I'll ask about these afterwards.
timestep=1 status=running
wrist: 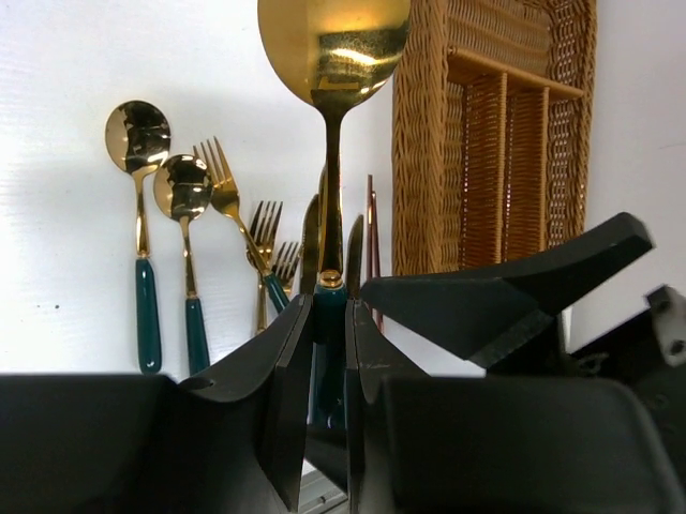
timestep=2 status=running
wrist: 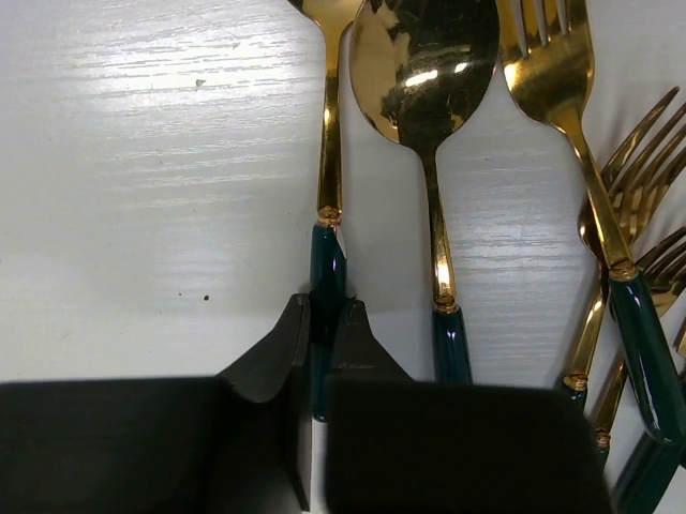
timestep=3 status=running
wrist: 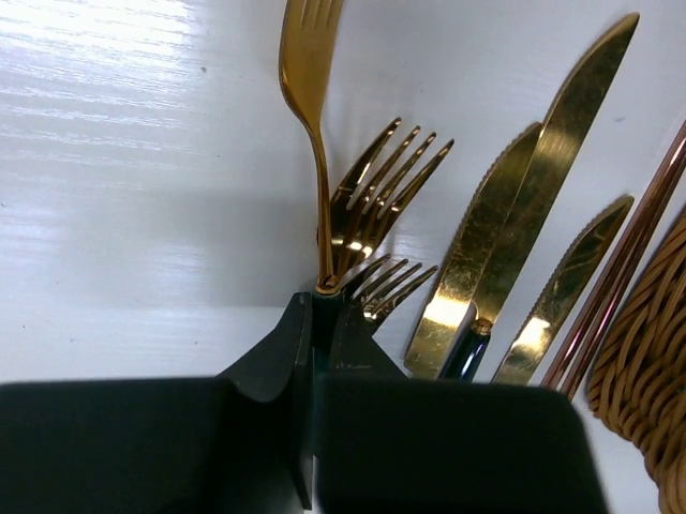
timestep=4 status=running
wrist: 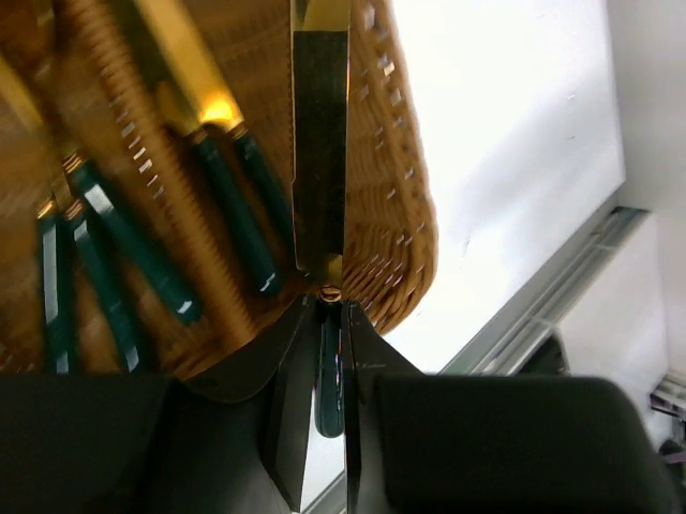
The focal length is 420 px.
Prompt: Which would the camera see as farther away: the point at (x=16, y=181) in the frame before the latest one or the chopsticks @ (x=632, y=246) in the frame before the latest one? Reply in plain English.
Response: Of the point at (x=16, y=181) in the frame before the latest one and the chopsticks @ (x=632, y=246) in the frame before the latest one, the one with the larger depth is the chopsticks @ (x=632, y=246) in the frame before the latest one.

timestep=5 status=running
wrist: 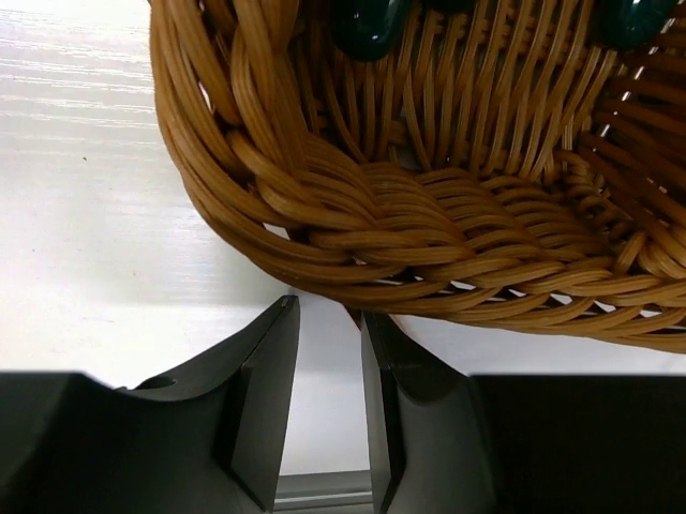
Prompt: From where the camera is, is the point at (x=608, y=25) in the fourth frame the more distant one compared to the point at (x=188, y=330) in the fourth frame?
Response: Yep

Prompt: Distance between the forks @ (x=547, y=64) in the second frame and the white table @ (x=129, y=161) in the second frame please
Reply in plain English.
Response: The estimated distance from the white table @ (x=129, y=161) in the second frame to the forks @ (x=547, y=64) in the second frame is 4.9 in.

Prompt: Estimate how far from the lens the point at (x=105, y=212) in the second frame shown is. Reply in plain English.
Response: The camera depth at the point at (x=105, y=212) in the second frame shown is 5.3 in.

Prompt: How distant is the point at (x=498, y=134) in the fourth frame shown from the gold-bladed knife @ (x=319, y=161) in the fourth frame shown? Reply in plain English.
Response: In the real scene, the gold-bladed knife @ (x=319, y=161) in the fourth frame shown and the point at (x=498, y=134) in the fourth frame shown are separated by 9.2 in, point to point.

